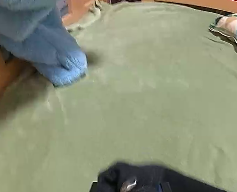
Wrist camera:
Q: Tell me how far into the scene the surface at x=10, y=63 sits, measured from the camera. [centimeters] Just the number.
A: 47.0
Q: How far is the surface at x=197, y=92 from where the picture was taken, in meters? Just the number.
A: 0.437
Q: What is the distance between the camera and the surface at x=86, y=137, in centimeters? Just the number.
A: 34.8
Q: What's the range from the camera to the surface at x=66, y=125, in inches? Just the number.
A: 14.6
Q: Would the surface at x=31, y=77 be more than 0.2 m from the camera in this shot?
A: Yes.
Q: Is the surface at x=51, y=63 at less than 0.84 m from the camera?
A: Yes.
